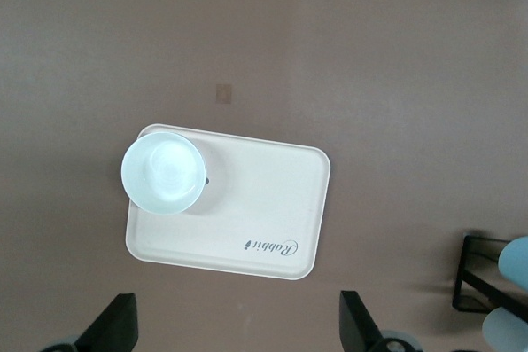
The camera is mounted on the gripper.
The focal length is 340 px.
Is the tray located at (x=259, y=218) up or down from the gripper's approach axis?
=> Down.
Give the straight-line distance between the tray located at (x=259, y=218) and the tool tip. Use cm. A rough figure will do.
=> 40 cm.
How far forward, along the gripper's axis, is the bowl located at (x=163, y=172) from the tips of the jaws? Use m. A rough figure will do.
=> 0.37 m.
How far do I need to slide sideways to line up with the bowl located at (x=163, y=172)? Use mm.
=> Left: 141 mm.
